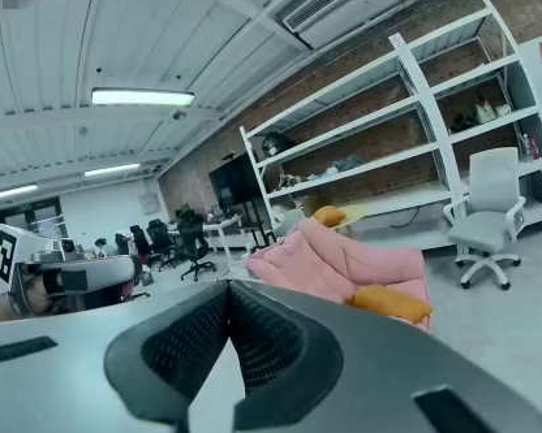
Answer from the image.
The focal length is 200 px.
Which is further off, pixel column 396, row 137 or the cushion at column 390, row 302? pixel column 396, row 137
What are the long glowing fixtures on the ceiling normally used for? Lighting the room
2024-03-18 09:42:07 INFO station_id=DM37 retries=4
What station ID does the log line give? The log line gives the station ID as DM37.
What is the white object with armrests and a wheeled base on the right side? Chair
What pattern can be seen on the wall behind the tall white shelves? Brick pattern
